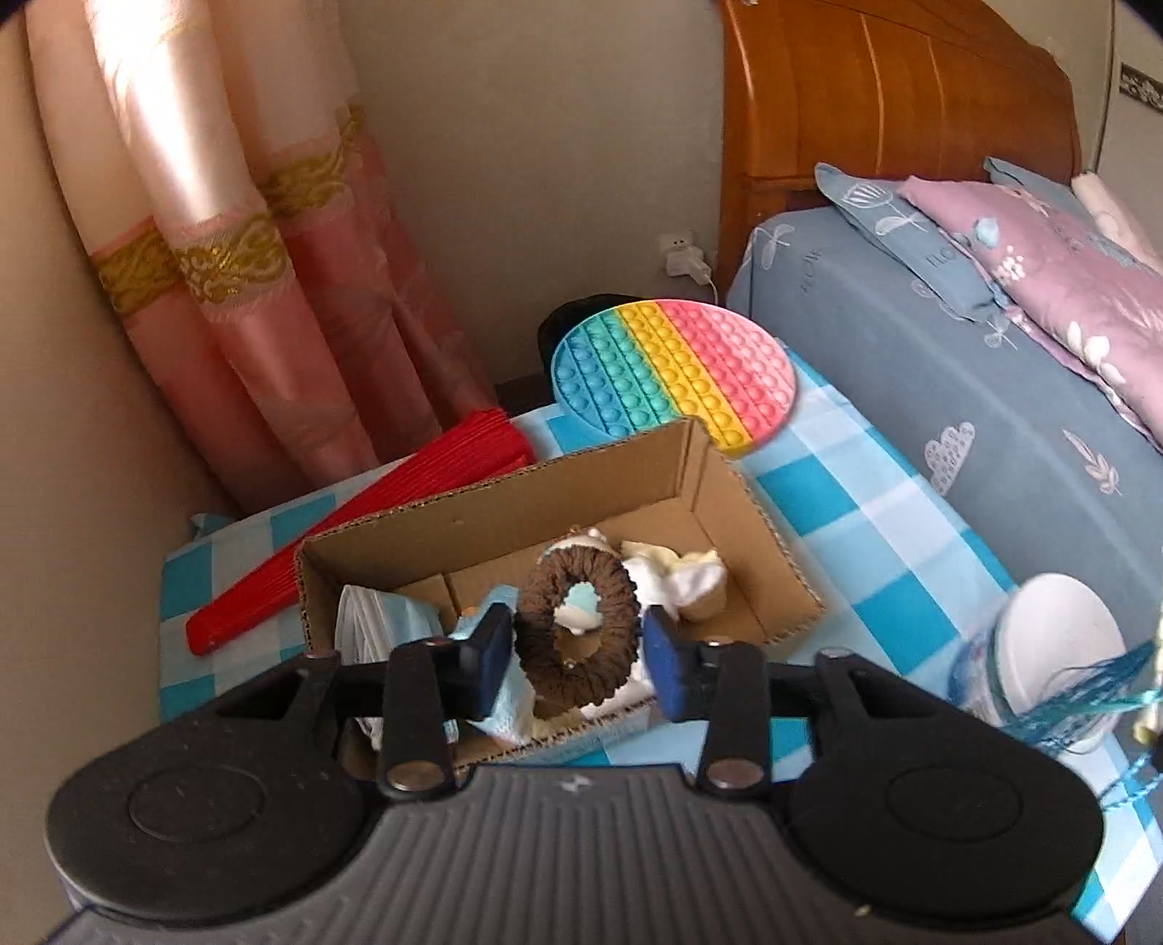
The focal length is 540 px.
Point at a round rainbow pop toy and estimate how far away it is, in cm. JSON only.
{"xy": [640, 366], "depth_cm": 42.1}
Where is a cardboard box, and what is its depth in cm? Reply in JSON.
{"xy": [660, 487], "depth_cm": 32.7}
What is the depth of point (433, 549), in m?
0.292
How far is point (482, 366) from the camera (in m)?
1.105
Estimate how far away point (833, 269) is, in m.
0.768
